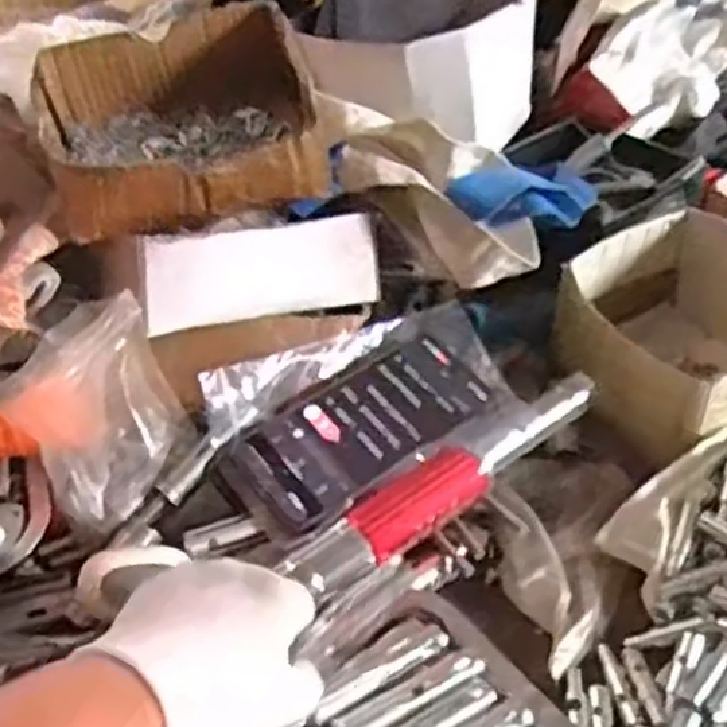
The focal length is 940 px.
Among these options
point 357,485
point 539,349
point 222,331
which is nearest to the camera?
point 357,485

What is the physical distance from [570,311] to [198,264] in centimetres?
26.0

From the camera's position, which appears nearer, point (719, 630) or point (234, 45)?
point (719, 630)

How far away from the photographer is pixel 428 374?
616mm

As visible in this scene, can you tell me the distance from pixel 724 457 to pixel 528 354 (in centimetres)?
16.5

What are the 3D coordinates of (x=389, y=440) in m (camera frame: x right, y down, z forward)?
(0.016, 0.049, 0.588)

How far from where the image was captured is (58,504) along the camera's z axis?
0.572m

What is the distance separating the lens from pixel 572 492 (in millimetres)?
616

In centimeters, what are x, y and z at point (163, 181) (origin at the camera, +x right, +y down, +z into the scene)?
(-12.0, -10.9, 55.9)

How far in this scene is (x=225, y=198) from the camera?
22.98 inches

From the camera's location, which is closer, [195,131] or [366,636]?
[366,636]

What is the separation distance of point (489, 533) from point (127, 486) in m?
0.232

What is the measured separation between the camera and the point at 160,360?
0.598 m

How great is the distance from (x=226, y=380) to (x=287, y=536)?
0.347 ft

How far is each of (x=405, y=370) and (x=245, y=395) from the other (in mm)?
107

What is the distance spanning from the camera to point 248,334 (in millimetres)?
631

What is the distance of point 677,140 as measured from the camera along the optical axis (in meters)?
0.890

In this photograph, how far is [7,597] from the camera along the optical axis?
21.98 inches

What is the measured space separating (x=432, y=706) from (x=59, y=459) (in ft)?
0.866

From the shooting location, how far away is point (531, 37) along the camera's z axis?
746mm

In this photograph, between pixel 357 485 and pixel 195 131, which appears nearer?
pixel 357 485

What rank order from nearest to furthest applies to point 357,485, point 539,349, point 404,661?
1. point 404,661
2. point 357,485
3. point 539,349

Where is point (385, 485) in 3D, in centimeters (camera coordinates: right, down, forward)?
(1.3, 7.3, 55.5)
